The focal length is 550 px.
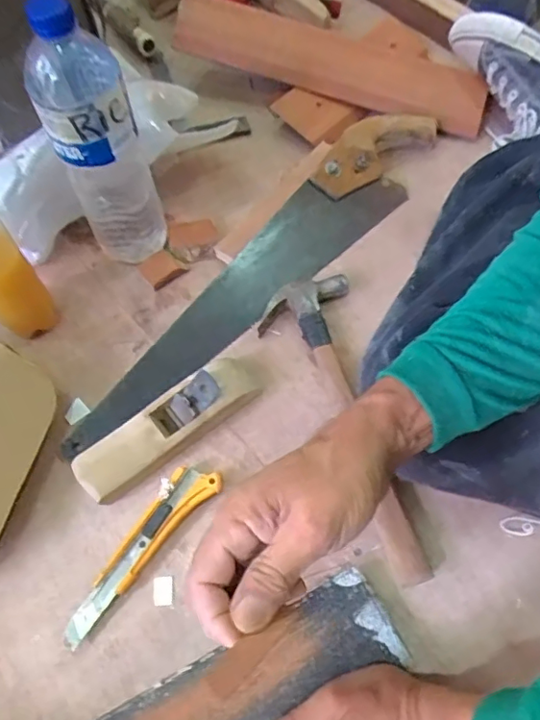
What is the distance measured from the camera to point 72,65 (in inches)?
17.47

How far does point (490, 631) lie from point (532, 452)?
163mm

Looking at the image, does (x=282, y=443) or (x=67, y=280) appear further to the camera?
(x=67, y=280)

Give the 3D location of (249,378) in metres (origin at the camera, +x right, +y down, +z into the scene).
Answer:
(-0.020, 0.018, 0.538)

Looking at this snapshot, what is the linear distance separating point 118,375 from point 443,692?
0.40m

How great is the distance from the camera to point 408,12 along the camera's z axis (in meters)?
0.79

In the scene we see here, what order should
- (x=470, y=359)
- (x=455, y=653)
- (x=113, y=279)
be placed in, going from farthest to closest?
(x=113, y=279) > (x=455, y=653) > (x=470, y=359)

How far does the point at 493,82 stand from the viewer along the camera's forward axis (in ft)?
2.21

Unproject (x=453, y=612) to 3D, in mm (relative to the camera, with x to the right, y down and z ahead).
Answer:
(152, 210, 448)

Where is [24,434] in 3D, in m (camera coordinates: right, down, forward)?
(-0.211, 0.064, 0.477)

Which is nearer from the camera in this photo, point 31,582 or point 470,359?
point 470,359

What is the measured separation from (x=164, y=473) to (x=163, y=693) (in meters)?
0.18

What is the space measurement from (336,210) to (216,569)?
1.453 ft

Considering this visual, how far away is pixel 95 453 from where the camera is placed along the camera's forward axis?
1.607 feet

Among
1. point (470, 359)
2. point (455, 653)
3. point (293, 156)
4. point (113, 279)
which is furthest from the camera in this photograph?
point (293, 156)

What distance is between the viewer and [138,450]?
49.1 cm

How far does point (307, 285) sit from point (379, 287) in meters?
0.08

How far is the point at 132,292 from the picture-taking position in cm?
59.2

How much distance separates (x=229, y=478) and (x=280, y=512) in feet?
0.69

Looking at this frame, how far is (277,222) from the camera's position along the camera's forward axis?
60.6cm

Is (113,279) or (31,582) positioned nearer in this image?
(31,582)

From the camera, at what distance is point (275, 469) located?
32.2 cm

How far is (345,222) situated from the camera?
62.5cm
